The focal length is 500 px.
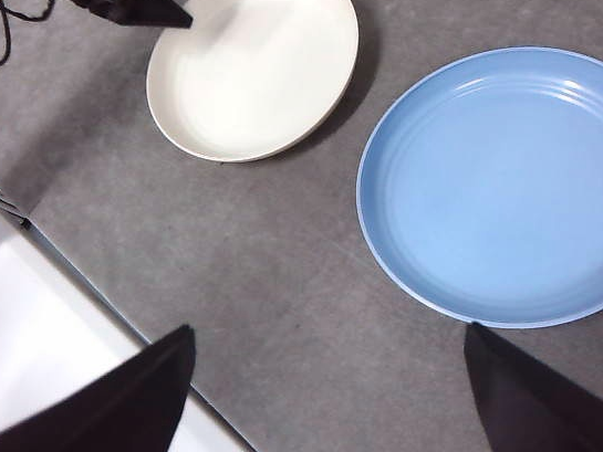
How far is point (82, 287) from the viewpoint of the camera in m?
0.449

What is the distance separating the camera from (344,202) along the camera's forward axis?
383 millimetres

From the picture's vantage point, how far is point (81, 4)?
1.348ft

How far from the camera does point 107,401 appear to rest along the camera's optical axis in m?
0.088

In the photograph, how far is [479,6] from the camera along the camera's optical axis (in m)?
0.403

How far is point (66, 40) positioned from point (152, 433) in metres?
0.612

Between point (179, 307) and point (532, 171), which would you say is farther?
point (179, 307)

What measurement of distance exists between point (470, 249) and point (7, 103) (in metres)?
0.546

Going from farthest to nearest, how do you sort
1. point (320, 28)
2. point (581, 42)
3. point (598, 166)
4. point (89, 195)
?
point (89, 195) > point (320, 28) > point (581, 42) > point (598, 166)

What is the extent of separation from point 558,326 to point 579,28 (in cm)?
22.6

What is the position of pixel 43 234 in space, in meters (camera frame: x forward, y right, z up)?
(0.493, -0.245, -0.008)

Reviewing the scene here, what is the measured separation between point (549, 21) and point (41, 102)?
51.8 cm

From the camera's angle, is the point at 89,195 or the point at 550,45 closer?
the point at 550,45

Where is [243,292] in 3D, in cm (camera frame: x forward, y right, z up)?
(38.6, -4.4, -5.1)

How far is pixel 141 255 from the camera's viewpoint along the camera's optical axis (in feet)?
1.433

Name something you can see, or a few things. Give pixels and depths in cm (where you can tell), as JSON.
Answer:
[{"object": "black cable", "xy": [3, 9]}, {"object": "blue plate", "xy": [520, 178], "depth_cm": 33.4}, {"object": "white plate", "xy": [256, 56], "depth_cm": 46.6}, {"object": "white ledge", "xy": [33, 334], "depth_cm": 44.5}]

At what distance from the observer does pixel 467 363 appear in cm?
12.1

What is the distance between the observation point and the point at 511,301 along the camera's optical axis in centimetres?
30.5
